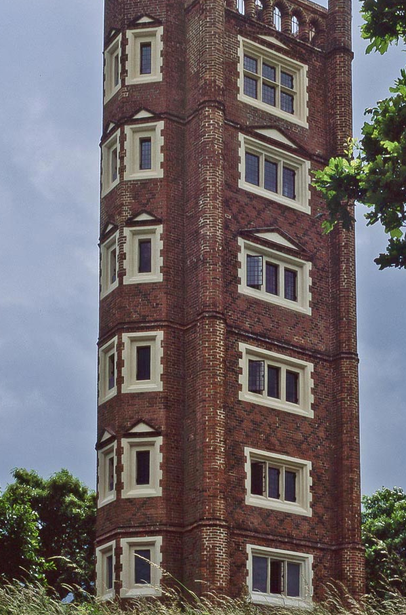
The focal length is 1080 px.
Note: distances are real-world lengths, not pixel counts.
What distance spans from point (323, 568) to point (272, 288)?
908cm

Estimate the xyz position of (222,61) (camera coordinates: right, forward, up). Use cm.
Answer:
(64, 3590, 818)

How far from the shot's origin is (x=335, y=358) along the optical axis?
36.1 metres

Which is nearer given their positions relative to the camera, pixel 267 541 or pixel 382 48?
pixel 382 48

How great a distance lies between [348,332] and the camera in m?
36.2

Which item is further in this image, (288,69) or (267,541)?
(288,69)

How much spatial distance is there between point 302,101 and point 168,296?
9.63 meters

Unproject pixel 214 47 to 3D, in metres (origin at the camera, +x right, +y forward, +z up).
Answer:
(0.37, 35.65, 8.60)

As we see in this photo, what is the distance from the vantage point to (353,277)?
3716 centimetres

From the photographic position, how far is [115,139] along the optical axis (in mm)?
37113

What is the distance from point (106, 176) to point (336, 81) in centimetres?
920

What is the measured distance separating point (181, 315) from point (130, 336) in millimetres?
1757

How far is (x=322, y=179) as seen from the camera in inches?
715

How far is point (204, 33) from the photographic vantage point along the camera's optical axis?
118 feet

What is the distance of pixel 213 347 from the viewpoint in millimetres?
32628

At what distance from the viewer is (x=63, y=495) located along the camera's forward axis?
4977 centimetres

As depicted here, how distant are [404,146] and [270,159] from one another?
20.5 metres

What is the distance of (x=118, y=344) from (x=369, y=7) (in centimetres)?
1861

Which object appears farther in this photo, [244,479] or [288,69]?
[288,69]

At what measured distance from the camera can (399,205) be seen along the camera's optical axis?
1721 cm

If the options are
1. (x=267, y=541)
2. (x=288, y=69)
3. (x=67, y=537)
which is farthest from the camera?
(x=67, y=537)

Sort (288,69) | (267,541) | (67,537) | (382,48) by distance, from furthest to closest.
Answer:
(67,537)
(288,69)
(267,541)
(382,48)

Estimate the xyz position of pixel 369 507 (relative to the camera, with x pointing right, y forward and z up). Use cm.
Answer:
(827, 5335, -991)
